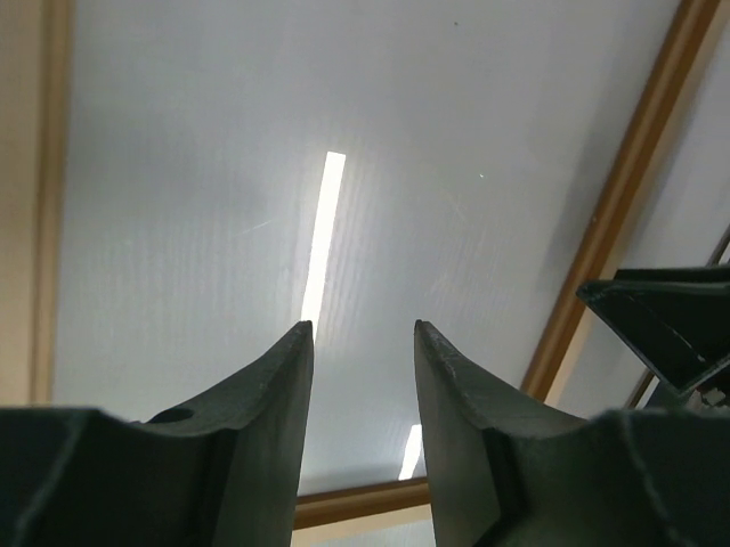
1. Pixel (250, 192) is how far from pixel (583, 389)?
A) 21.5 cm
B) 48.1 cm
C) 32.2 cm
C
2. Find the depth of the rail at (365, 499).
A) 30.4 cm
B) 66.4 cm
A
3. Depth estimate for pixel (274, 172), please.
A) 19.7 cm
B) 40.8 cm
A
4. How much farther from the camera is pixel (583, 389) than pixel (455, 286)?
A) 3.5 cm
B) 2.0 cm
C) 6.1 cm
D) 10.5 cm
D
